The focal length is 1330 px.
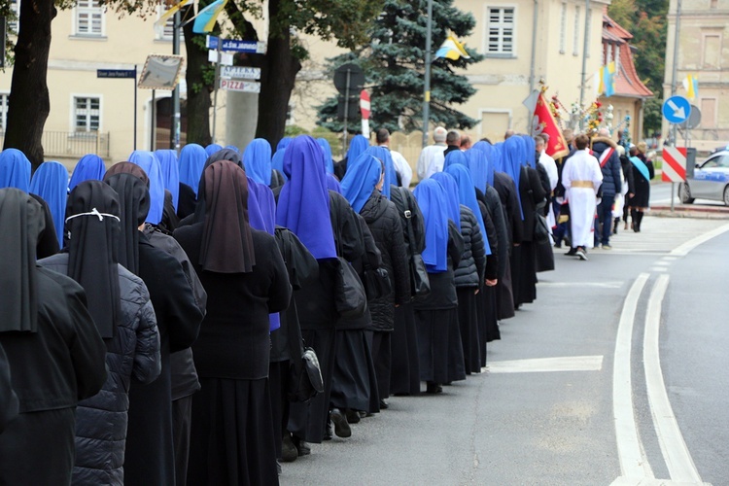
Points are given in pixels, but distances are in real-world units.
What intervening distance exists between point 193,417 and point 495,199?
597 centimetres

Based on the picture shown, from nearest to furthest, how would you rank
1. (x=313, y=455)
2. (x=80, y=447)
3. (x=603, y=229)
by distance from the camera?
1. (x=80, y=447)
2. (x=313, y=455)
3. (x=603, y=229)

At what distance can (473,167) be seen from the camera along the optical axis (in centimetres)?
1203

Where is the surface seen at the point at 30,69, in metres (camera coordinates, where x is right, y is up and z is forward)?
(-4.21, 2.19, 16.72)

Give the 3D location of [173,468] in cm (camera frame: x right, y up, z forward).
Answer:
(-82, -97, 569)

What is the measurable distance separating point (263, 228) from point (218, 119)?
147 ft

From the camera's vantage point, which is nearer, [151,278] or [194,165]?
[151,278]

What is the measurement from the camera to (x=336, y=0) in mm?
25688

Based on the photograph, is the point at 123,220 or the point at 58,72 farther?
the point at 58,72

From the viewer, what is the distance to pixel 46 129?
5169 centimetres

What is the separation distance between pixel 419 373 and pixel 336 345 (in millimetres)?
1708

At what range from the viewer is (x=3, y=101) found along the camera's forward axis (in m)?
51.5

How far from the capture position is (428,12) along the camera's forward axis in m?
40.8

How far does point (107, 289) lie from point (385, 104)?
40.8m

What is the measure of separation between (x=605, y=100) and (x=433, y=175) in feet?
214

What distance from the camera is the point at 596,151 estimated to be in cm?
2366

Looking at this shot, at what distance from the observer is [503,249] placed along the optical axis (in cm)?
1232

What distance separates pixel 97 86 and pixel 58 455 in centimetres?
4884

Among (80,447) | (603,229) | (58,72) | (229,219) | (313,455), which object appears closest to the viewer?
(80,447)

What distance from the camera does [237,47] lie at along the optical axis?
73.0 ft

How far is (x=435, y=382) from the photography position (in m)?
10.5

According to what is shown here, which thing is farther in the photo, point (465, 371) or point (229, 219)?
point (465, 371)

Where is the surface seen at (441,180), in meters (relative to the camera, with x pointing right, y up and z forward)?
(0.60, 0.49, 10.34)
